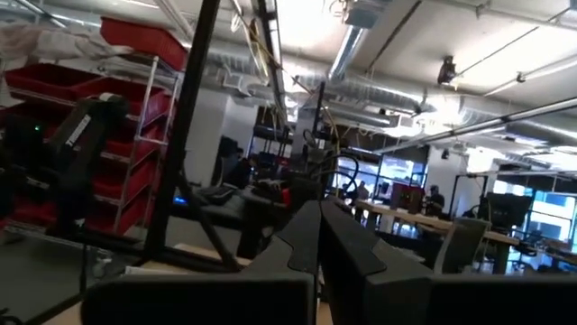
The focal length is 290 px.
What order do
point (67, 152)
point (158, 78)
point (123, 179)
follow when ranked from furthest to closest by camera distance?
point (158, 78)
point (123, 179)
point (67, 152)

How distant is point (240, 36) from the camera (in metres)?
4.342

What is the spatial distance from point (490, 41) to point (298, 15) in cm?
222.1

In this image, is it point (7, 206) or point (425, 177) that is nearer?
point (7, 206)

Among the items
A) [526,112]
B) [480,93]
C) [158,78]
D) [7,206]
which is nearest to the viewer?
[7,206]

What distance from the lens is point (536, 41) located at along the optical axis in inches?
123.68

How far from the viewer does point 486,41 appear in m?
3.323

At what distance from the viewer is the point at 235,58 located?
4450 millimetres

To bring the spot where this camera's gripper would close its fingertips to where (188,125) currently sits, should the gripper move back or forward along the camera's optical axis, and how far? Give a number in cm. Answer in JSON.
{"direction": "forward", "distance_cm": 65.8}

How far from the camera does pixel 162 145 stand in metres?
2.566

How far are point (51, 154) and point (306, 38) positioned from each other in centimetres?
379.8

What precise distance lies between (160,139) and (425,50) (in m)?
3.371

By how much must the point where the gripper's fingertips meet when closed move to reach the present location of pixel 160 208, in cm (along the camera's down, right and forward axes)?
(9.7, -34.4, 63.9)

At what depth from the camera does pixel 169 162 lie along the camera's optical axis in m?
0.747

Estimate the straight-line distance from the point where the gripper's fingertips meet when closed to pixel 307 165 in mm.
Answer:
621

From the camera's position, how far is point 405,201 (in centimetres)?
266.2

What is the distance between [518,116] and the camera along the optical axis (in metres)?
3.415

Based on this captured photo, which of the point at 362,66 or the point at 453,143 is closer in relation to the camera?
the point at 362,66

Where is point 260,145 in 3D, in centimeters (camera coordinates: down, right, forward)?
(-32.2, -55.1, 525.9)

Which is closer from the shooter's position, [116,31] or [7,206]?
[7,206]

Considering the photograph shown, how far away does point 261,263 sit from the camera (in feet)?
0.204

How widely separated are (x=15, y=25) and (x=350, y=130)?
470.9cm

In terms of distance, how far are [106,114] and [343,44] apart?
10.924 feet

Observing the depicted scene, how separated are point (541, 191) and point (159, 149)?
589.3 centimetres

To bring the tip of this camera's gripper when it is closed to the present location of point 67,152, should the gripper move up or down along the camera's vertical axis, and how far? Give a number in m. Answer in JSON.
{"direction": "up", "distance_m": 0.045}

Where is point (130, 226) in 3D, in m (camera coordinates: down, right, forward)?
(0.517, -1.335, 2.419)

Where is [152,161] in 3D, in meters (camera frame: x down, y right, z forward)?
(-0.024, -1.223, 2.586)
